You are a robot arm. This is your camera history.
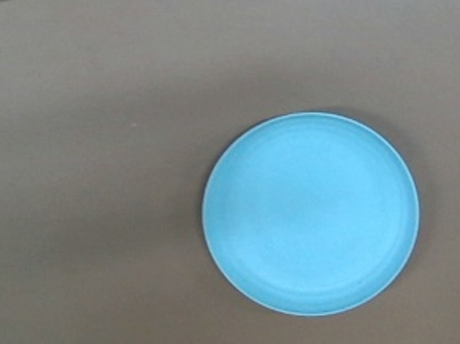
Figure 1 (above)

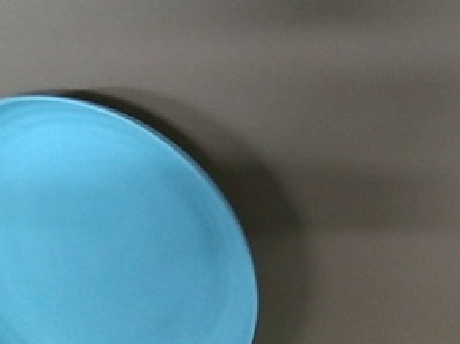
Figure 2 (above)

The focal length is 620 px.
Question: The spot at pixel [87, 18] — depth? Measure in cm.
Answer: 30.4 centimeters

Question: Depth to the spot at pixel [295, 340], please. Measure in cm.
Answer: 34.1 centimeters

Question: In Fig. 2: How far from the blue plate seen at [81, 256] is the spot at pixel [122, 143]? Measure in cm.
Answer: 7.9 centimeters

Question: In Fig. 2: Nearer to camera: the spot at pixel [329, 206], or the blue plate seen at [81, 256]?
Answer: the spot at pixel [329, 206]

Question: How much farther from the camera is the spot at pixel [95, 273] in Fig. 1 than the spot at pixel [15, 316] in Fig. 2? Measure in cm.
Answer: 24.5 centimeters

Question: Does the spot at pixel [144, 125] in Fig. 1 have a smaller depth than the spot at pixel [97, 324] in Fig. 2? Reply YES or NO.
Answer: NO

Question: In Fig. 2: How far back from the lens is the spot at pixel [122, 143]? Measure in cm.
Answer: 32.4 centimeters

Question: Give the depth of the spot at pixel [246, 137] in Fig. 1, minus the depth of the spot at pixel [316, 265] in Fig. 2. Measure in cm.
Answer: 24.8 centimeters

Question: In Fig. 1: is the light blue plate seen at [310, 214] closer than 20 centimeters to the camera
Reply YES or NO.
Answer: NO

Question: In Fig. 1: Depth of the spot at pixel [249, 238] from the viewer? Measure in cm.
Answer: 59.9 centimeters

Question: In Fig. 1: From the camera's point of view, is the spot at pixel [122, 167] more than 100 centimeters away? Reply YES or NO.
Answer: NO

